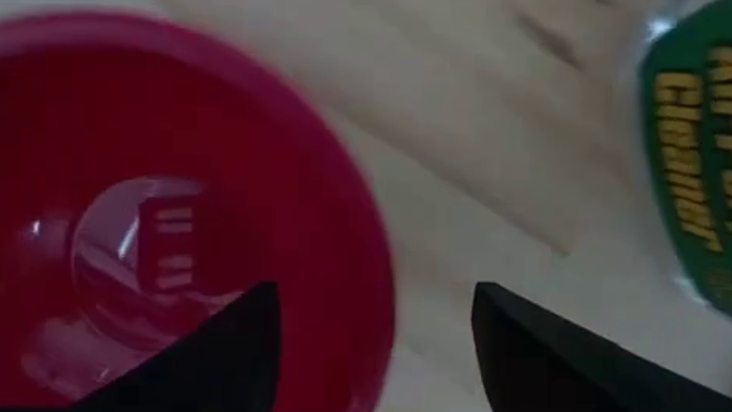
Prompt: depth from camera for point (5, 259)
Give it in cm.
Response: Approximately 12.1 centimetres

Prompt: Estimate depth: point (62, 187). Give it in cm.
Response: Approximately 12.4 centimetres

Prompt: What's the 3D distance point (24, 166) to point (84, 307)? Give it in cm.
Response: Approximately 4.0 centimetres

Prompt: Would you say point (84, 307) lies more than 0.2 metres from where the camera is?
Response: No

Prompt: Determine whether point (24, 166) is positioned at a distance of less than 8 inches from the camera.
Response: Yes

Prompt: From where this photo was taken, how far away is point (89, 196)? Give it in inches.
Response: Approximately 5.0 inches

